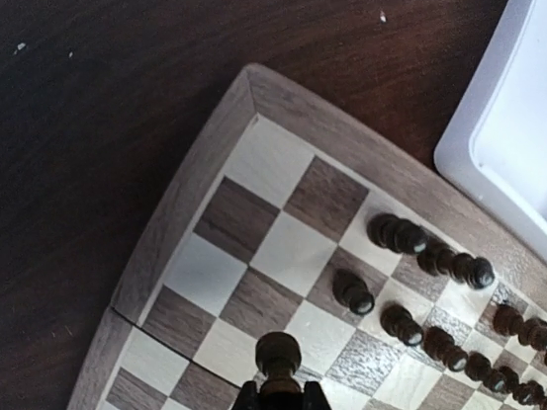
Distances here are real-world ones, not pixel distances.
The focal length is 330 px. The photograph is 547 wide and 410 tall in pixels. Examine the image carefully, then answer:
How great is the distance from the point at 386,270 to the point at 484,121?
0.087m

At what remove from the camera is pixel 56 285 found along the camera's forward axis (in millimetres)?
179

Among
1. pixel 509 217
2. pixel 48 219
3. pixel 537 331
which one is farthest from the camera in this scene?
pixel 48 219

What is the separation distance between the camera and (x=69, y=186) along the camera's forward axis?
0.179 meters

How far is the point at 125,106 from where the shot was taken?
17.8 centimetres

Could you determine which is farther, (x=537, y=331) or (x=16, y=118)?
(x=16, y=118)

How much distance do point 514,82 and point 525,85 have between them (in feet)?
0.034

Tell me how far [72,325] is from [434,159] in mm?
244

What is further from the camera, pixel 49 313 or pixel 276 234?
pixel 49 313

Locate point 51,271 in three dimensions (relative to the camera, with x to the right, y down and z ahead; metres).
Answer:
(-0.143, 0.041, 0.179)

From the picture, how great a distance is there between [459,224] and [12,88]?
0.299 meters

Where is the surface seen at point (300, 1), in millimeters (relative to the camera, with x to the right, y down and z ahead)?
(16, -124, 177)

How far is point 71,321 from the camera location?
179 millimetres

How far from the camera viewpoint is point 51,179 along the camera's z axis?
17.9 centimetres

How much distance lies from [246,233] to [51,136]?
5.70 inches

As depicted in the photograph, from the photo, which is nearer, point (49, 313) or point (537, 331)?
point (537, 331)

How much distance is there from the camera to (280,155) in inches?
5.98

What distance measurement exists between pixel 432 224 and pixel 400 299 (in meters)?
0.040

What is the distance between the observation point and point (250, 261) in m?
0.152

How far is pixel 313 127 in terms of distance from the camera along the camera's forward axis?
152mm

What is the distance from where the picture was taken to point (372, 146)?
15.2 cm

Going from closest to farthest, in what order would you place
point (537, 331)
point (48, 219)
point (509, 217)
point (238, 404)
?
point (238, 404), point (537, 331), point (509, 217), point (48, 219)

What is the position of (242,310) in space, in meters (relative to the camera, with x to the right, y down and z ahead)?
(-0.015, 0.050, 0.152)
